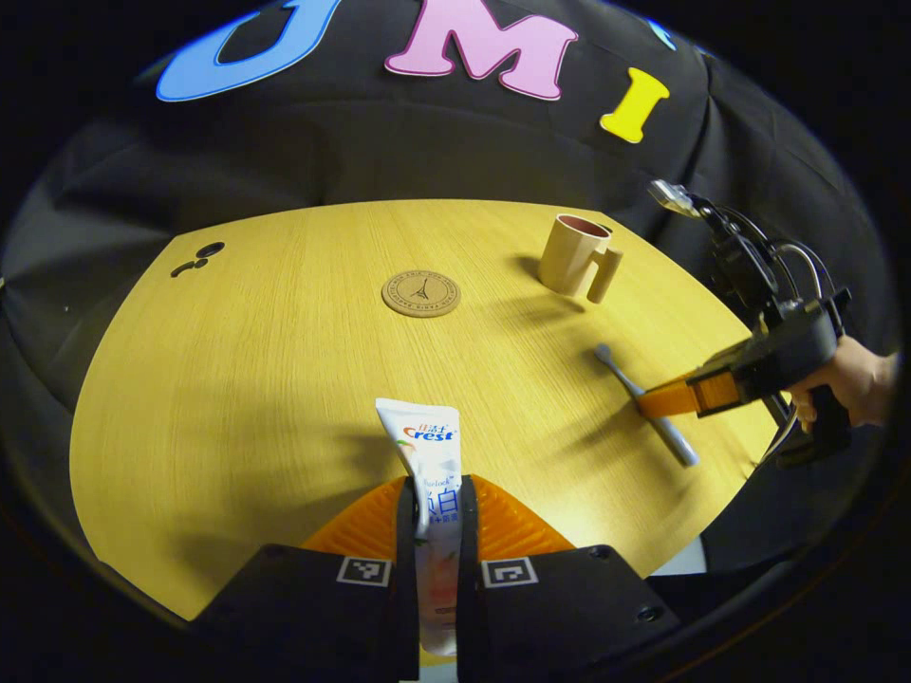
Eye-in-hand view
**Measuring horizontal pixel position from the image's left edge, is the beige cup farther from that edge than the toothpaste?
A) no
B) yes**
B) yes

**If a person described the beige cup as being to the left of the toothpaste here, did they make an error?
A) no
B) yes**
B) yes

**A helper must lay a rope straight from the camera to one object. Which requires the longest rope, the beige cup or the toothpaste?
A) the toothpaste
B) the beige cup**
B) the beige cup

